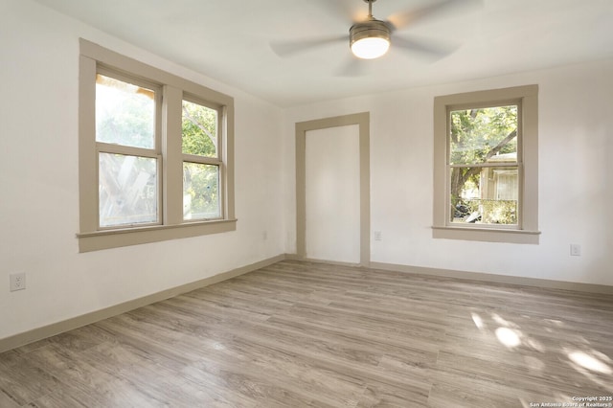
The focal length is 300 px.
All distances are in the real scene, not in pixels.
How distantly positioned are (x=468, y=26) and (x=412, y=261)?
9.30 ft

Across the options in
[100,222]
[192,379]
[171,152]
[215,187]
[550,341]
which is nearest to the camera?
[192,379]

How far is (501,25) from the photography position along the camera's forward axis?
2559 mm

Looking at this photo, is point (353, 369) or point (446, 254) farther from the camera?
point (446, 254)

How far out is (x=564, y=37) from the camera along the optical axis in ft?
9.08

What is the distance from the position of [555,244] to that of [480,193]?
37.9 inches

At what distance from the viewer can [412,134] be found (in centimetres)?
416

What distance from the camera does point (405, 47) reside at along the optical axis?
2.92 m

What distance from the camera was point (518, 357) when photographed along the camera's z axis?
1949 mm

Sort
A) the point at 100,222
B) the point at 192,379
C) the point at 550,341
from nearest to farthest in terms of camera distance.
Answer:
the point at 192,379 < the point at 550,341 < the point at 100,222

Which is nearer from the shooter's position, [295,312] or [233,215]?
[295,312]

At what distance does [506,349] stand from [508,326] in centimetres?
45

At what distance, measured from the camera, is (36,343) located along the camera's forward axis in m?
2.19

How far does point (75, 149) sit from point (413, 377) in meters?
3.02

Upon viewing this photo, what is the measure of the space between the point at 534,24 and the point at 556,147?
5.16 feet

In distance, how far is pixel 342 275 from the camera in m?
4.07

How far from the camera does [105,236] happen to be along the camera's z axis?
266 cm

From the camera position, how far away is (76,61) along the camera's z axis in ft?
8.11

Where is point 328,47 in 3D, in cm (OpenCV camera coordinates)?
(21, -154, 293)

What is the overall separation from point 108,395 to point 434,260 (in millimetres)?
3716

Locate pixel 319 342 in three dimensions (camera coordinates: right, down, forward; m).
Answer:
(0.09, 1.01, 2.19)

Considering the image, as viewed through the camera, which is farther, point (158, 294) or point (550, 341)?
point (158, 294)

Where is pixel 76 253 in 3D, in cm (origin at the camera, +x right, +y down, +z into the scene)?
(-191, 41, 248)
